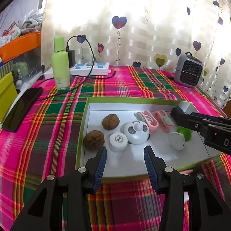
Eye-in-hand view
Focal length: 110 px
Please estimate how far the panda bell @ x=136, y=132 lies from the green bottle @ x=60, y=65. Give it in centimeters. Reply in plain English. Straight-line distance, the panda bell @ x=136, y=132 to the green bottle @ x=60, y=65: 24.9 centimeters.
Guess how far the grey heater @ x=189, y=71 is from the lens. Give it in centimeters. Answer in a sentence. The grey heater @ x=189, y=71 lies at roughly 32.7 centimeters from the camera.
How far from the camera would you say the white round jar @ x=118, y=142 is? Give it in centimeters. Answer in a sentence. From the viewpoint of this photo, the white round jar @ x=118, y=142 is 15.2 centimeters away.
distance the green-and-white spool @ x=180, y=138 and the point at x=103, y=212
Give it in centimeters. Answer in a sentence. Measured point to point, the green-and-white spool @ x=180, y=138 and the point at x=103, y=212 are 15.6 centimeters apart.
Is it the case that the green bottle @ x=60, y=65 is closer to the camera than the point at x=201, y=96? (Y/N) Y
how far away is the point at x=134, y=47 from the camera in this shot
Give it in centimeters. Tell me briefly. The scene depth at the point at x=134, y=47 is 42.9 centimeters.
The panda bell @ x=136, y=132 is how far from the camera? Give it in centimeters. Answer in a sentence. Seen from the camera, the panda bell @ x=136, y=132 lies at a depth of 16.8 centimeters.
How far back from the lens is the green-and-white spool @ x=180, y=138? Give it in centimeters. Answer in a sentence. The camera sees the green-and-white spool @ x=180, y=138 at a depth of 14.9 centimeters.
